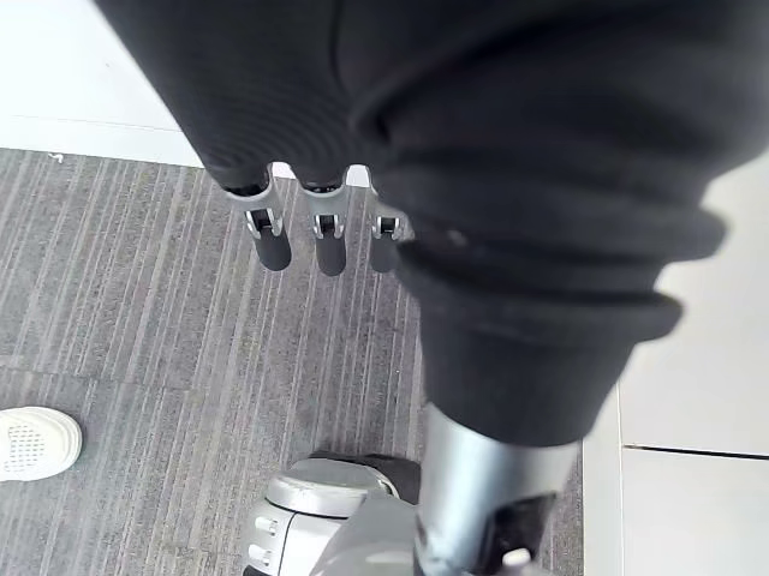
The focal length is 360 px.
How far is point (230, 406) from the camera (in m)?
0.573
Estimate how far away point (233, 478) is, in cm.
54.8
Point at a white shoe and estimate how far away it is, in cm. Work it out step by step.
Location: (37, 438)
Opposite edges: (41, 407), (41, 479)
Apparent size = 479 - 407 = 72 px
Real size ≈ 10.6 cm
Distance = focal length * real size / apparent size = 360 * 10.6 / 72 = 53.0 cm
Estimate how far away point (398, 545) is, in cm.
15.3
